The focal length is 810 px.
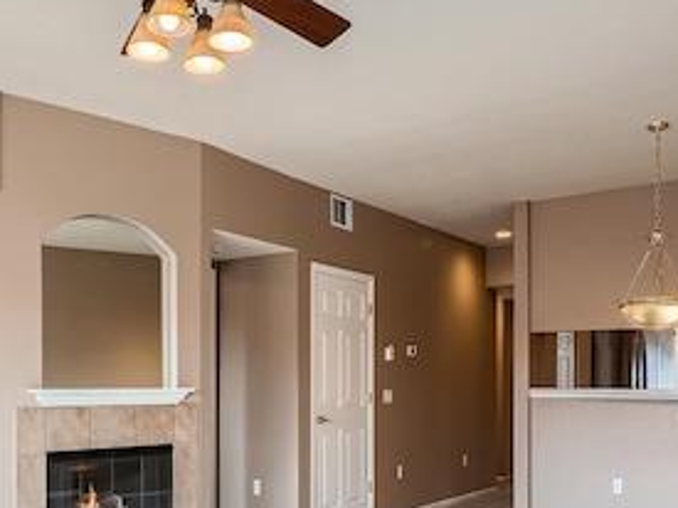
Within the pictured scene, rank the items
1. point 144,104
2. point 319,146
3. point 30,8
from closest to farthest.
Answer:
point 30,8, point 144,104, point 319,146

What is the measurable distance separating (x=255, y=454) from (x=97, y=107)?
2.90 metres

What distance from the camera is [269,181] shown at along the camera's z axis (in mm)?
6009

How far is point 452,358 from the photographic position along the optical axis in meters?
8.49

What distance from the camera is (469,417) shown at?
8785mm

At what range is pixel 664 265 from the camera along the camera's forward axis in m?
6.63

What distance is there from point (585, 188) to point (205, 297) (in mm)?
3319

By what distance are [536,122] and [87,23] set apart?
2.76 meters

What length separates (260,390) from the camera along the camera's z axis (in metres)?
6.16

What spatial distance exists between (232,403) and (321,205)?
1711 mm

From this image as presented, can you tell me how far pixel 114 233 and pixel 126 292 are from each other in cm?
39

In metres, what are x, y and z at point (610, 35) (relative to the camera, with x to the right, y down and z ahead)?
(1.18, -0.94, 4.00)

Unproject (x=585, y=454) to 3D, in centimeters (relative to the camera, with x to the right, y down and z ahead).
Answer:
(197, 165, 672)

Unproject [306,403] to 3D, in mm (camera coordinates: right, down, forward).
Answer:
(-251, 1135, 6080)

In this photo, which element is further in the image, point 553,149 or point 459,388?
point 459,388

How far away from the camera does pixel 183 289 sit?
16.7ft

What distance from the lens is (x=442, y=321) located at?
27.4 feet

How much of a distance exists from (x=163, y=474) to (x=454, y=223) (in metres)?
4.31

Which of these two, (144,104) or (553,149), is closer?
(144,104)

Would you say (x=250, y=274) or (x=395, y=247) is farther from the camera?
(x=395, y=247)

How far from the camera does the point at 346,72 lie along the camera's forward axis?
430cm

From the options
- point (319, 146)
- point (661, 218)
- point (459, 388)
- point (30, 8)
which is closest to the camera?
point (30, 8)

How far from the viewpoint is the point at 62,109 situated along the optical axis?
459cm
